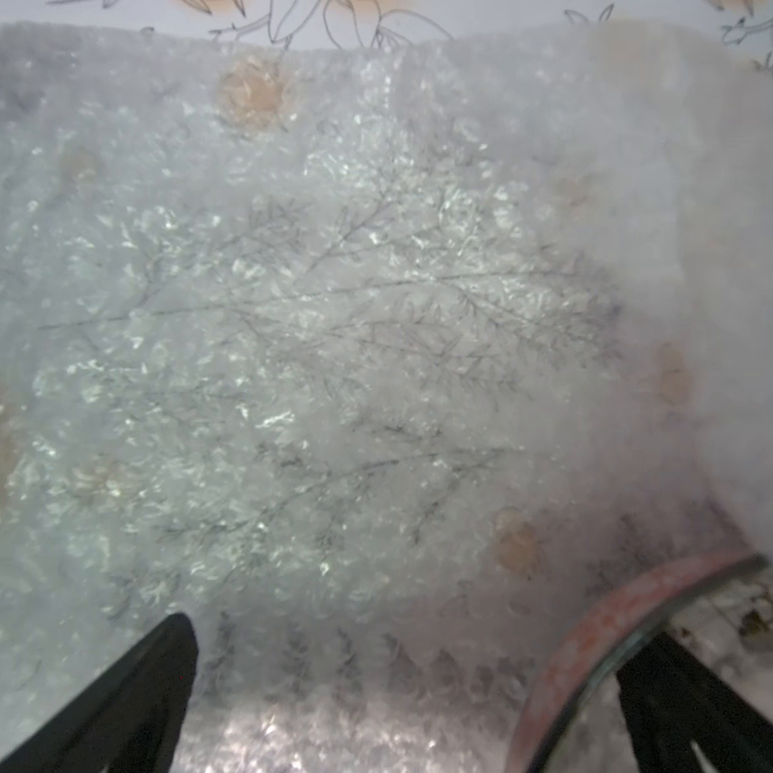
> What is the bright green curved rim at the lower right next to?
The curved rim at the lower right is pinkish-red, not bright green, and it is next to one of the dark gripper fingers.
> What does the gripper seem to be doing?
It seems to be reaching for or handling the object with the curved pinkish rim, though a single photo can't confirm the task.
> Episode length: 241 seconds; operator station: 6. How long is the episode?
241 seconds
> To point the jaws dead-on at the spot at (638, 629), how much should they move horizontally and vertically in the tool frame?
right by 44 millimeters; up by 15 millimeters
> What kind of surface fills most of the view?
It is a pale, translucent, shiny textured sheet over a white surface with orange spots and dark plant-like line drawings.
